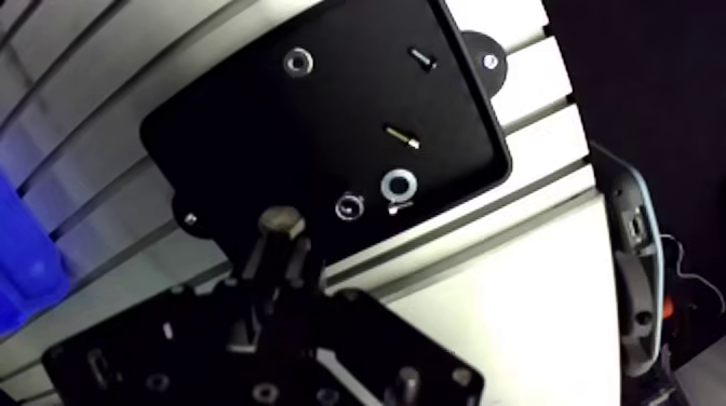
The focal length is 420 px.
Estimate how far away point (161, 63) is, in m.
0.231
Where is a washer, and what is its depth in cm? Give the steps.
Location: (404, 175)
Endpoints: (380, 185), (416, 185)
Size in pixels = 416 - 380 = 36 px
Actual size ≈ 2.3 cm
Distance = focal length · actual size / size in pixels = 420 · 2.3 / 36 = 26.8 cm
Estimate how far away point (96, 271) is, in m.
0.313
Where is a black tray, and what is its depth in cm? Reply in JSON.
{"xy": [266, 138], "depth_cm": 25.3}
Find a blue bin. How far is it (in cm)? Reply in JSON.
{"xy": [34, 278], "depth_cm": 25.6}
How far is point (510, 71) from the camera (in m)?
0.239
